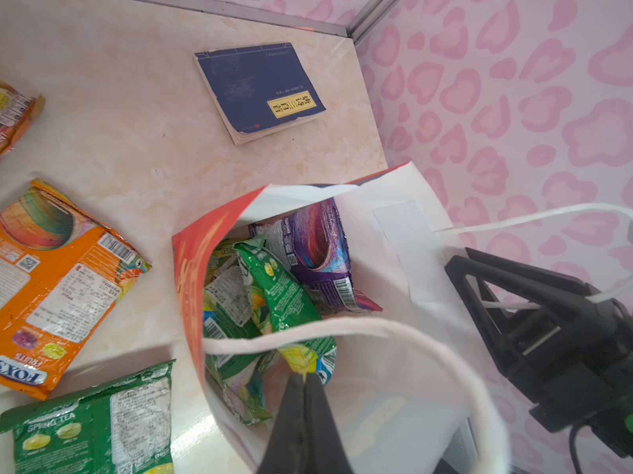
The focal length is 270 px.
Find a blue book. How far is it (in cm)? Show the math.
Location: (266, 97)
Edges: (243, 47), (280, 129)
Span in the image = √((280 − 243)² + (129 − 47)²) = 90 px
Physical span ≈ 13.5 cm
Depth = focal length × physical span / span in the image = 270 × 13.5 / 90 = 40.5 cm
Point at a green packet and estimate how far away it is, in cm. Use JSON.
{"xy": [99, 430], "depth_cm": 25.4}
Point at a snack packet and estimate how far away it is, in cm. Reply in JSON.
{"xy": [44, 272], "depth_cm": 24.8}
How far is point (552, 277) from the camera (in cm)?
19.8
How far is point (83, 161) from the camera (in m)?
0.298
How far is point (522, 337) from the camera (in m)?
0.183
